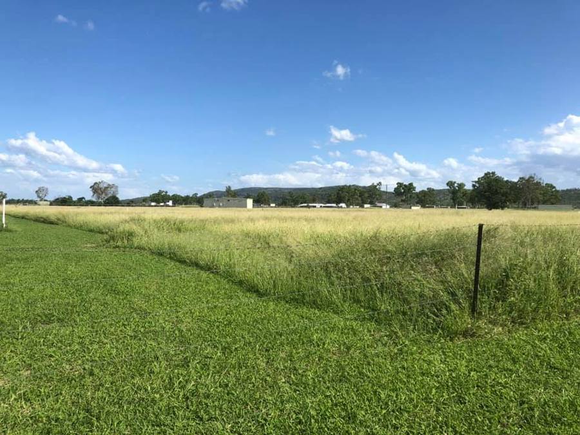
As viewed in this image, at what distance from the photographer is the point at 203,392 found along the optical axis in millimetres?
2977

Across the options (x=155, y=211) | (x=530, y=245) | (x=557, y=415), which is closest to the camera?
(x=557, y=415)

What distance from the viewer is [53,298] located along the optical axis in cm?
605

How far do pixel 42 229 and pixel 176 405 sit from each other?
26.7 metres

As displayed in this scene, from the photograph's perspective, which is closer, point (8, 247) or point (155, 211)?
point (8, 247)

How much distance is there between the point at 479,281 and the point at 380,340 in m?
1.97

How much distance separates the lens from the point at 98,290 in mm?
6637

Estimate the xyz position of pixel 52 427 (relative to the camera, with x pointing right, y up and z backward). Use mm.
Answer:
(-1767, -1563, -2510)

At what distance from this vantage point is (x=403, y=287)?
5.34 metres

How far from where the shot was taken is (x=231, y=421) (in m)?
2.59

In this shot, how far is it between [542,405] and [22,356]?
5.10 meters

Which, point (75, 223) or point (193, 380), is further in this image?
point (75, 223)

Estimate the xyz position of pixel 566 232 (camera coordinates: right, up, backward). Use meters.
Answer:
(6.22, -0.35, -7.58)

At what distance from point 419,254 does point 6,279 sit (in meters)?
8.87

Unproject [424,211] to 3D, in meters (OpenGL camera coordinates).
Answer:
(19.43, 0.93, -48.78)

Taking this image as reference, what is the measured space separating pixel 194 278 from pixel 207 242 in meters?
3.46

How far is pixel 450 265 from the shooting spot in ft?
18.3

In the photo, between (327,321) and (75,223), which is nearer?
(327,321)

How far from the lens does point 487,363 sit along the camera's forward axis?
11.5 ft

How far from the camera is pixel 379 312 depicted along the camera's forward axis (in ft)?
16.4

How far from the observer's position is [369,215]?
2958 cm

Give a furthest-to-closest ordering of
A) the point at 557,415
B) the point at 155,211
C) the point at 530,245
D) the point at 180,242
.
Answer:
1. the point at 155,211
2. the point at 180,242
3. the point at 530,245
4. the point at 557,415

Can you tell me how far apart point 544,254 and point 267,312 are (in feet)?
15.2
